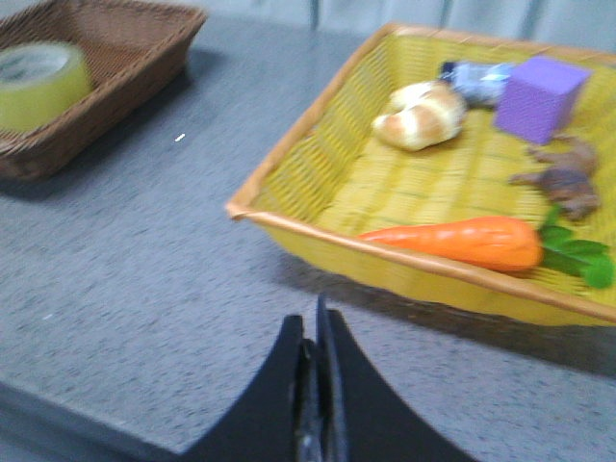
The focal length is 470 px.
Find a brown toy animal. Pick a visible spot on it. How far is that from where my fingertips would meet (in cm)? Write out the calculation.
Where the fingertips would meet: at (317, 349), depth ≈ 11.7 cm
Brown toy animal: at (563, 182), depth ≈ 40.6 cm
Ahead = object depth - fingertip depth = 40.6 - 11.7 = 28.9 cm
Right of the fingertips ≈ 21.7 cm
Down from the fingertips ≈ -6.4 cm
Straight-line distance = sqrt(ahead^2 + right^2 + down^2) = sqrt(28.9^2 + 21.7^2 + (-6.4)^2) = 36.7 cm
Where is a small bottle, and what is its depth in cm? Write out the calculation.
Pixel: (479, 82)
Edges: (475, 105), (477, 62)
Span in pixels = sqrt((477 - 475)^2 + (105 - 62)^2) = 43 px
Physical span ≈ 4.6 cm
Distance = focal length * physical span / span in pixels = 470 * 4.6 / 43 = 50.3 cm
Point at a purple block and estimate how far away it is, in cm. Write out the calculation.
Pixel: (544, 86)
Edges: (507, 83), (571, 111)
Span in pixels = sqrt((571 - 507)^2 + (111 - 83)^2) = 70 px
Physical span ≈ 7.0 cm
Distance = focal length * physical span / span in pixels = 470 * 7.0 / 70 = 47.0 cm
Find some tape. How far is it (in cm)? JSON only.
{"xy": [29, 66], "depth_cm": 54.5}
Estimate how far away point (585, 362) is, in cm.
32.0
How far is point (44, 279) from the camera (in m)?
0.377
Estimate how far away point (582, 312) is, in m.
0.262
